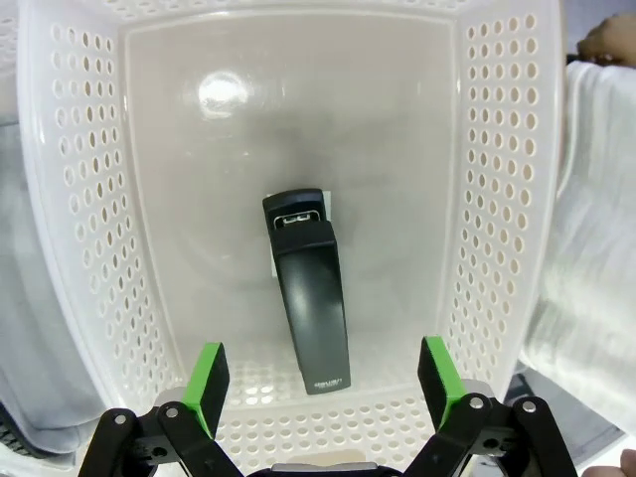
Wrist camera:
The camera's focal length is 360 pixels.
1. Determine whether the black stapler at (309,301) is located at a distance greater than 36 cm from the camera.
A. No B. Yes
A
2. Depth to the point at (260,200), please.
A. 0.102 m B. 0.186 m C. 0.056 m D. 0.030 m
B
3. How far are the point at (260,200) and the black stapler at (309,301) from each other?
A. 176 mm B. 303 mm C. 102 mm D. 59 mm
D
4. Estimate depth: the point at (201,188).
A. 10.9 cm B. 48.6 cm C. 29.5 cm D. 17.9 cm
D
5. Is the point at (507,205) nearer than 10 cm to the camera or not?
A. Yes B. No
B
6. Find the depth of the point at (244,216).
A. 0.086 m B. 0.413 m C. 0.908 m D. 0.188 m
D
